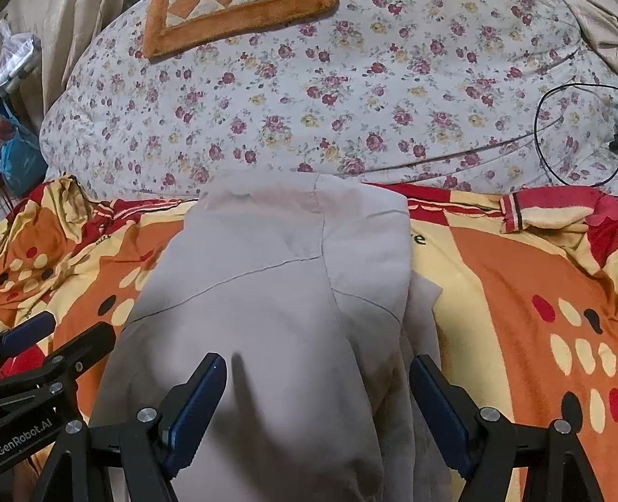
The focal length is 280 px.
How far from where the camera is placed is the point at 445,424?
6.9 centimetres

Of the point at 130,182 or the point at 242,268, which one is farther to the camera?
the point at 130,182

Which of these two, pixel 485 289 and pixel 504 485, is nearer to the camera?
pixel 504 485

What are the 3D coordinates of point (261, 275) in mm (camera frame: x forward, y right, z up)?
(162, -27, -14)

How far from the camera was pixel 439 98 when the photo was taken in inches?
14.10

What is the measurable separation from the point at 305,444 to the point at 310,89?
1.490 feet

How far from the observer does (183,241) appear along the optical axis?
0.22m

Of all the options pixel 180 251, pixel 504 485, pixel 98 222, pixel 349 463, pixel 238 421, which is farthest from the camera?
pixel 98 222

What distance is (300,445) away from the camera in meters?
0.09

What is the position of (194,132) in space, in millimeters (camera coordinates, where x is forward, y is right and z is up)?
(441, -200, 214)

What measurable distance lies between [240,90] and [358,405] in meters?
0.49

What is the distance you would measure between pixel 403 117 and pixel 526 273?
0.896 ft

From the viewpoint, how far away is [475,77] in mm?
344

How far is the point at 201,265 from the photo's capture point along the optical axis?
0.19m

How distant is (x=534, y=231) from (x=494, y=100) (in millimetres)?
222

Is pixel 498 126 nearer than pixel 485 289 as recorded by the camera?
No

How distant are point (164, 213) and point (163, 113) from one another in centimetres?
20.7

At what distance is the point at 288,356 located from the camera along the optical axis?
116 millimetres

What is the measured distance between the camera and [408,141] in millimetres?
375

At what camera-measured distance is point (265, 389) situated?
0.351 feet

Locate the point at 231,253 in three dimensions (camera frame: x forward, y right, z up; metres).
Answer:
(0.185, -0.051, -0.001)

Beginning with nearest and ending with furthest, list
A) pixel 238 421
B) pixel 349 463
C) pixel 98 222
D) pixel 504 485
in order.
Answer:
1. pixel 504 485
2. pixel 349 463
3. pixel 238 421
4. pixel 98 222

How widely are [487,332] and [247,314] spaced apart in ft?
0.60
